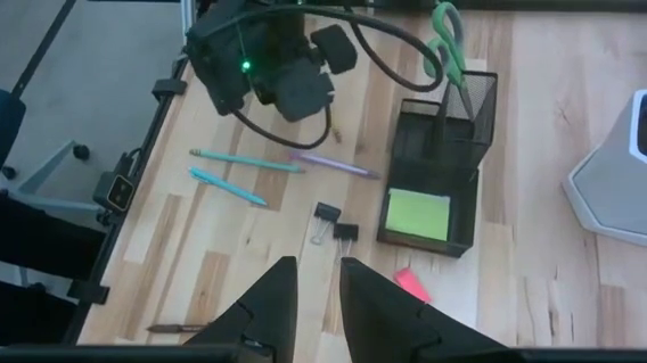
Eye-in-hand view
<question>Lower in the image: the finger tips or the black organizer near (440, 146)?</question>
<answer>the finger tips</answer>
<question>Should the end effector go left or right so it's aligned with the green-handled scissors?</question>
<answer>right</answer>
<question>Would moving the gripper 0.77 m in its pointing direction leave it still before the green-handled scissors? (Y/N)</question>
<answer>N</answer>
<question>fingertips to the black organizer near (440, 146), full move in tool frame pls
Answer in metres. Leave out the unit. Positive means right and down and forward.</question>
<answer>[0.195, 0.038, 0.382]</answer>
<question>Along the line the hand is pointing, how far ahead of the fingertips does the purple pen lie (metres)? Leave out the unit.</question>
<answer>0.444</answer>
